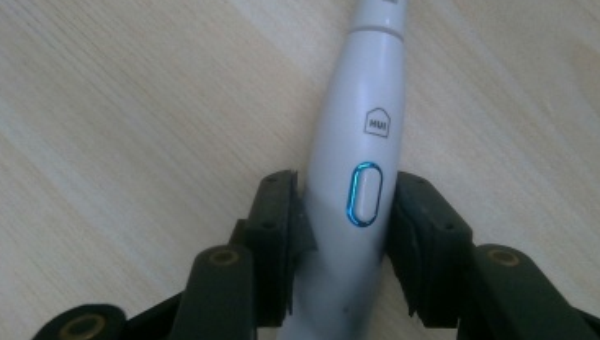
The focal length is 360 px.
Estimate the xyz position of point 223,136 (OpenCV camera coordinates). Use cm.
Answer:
(-2.5, -1.1, 11.6)

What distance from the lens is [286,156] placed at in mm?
116

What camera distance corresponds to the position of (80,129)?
0.384 feet

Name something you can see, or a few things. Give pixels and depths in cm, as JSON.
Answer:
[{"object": "white electric toothbrush", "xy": [371, 102], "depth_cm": 8.2}]

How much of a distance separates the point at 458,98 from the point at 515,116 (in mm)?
20

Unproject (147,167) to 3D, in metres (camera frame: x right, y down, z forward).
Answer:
(-0.049, -0.001, 0.116)

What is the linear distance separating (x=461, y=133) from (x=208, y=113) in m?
0.083

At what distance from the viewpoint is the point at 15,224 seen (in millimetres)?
117

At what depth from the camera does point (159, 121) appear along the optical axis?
11.7cm

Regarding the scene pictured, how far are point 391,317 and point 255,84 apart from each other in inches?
3.47

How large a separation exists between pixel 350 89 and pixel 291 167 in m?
0.040

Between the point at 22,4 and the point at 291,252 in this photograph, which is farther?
the point at 22,4

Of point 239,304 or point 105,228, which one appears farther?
point 105,228

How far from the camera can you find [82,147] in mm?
117

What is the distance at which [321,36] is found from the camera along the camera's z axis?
0.116m

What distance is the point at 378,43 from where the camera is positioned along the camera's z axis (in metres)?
0.084

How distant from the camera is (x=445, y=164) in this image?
11.4cm
